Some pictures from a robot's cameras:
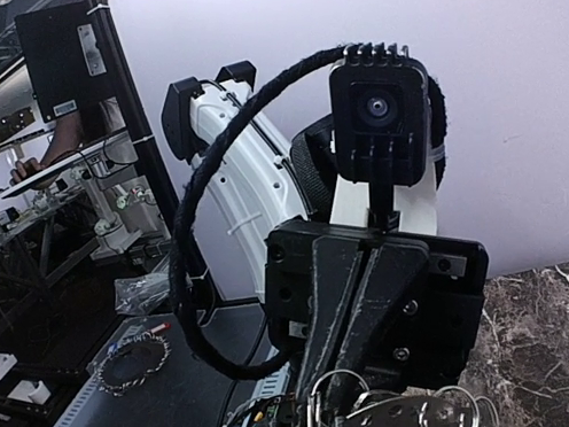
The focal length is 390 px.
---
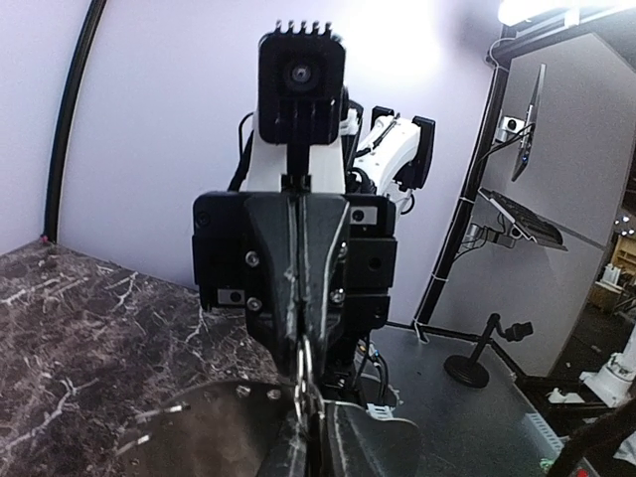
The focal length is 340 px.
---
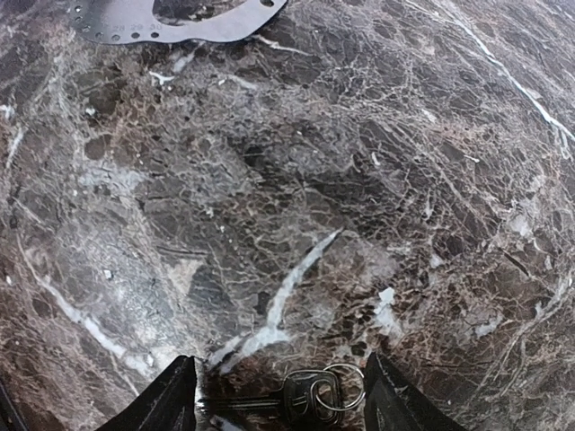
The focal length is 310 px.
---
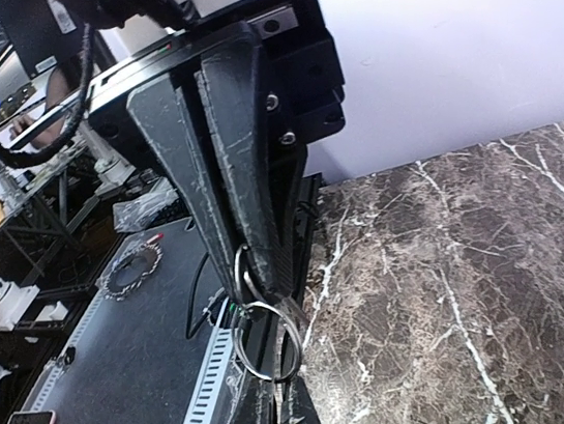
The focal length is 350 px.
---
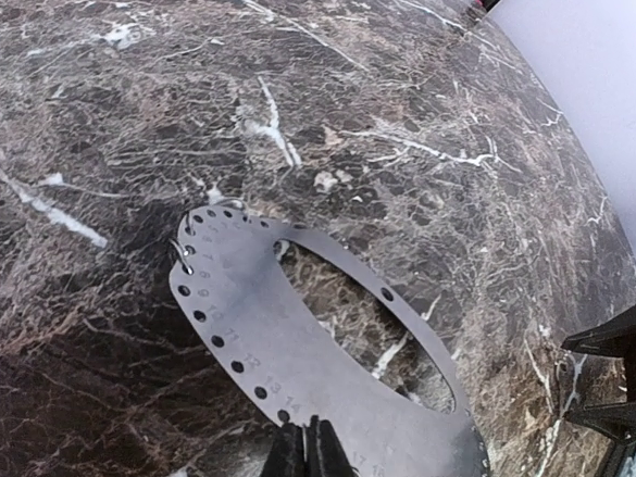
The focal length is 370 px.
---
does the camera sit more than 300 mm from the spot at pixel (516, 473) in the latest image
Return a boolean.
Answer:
false
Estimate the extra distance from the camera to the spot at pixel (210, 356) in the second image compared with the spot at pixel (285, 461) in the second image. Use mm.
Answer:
Around 457 mm, I think.
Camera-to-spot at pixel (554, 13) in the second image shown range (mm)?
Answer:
Estimated at 403 mm.
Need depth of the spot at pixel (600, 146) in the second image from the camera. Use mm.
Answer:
It's about 912 mm away.
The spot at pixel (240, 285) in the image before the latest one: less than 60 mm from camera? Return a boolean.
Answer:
false
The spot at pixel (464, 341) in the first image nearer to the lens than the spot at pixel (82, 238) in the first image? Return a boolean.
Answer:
true
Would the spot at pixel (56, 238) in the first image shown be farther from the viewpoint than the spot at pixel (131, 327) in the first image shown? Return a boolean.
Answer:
true
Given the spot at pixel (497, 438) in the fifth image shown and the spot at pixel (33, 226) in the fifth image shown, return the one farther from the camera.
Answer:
the spot at pixel (497, 438) in the fifth image shown
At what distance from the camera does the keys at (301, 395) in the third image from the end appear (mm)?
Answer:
Roughly 99 mm from the viewpoint.
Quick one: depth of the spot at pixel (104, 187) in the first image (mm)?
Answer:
Roughly 841 mm from the viewpoint.
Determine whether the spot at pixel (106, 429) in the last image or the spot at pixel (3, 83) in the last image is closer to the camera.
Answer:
Should be the spot at pixel (106, 429) in the last image.
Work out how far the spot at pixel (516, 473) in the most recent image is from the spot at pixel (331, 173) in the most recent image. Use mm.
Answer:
Around 238 mm.
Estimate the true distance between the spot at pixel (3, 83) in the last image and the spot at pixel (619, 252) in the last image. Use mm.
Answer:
733 mm or so.
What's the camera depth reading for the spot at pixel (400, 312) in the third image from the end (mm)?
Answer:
Somewhere near 106 mm.
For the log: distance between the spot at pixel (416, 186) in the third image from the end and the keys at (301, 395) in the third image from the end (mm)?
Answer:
It comes to 95 mm.
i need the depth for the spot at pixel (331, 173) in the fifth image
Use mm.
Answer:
About 217 mm from the camera.
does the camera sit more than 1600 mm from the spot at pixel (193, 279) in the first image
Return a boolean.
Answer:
false
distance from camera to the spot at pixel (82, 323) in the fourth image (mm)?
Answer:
The camera is 623 mm from the spot at pixel (82, 323) in the fourth image.
